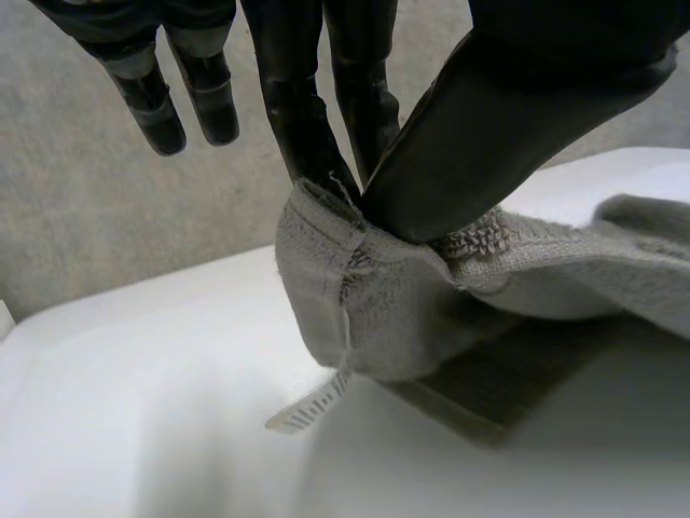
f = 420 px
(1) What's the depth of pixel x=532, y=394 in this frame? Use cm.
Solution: 28.6 centimetres
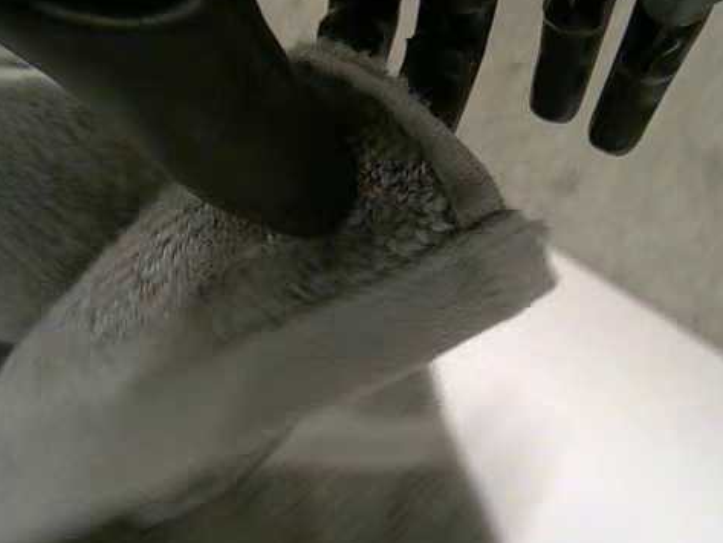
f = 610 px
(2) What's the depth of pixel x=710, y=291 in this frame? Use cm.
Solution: 59.9 centimetres
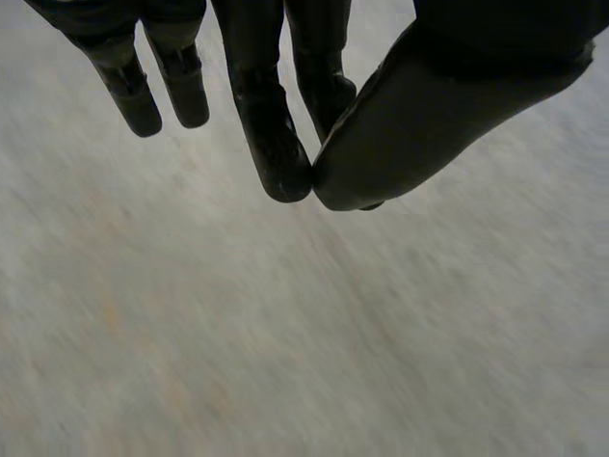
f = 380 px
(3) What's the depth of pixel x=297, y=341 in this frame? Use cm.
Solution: 59.3 centimetres
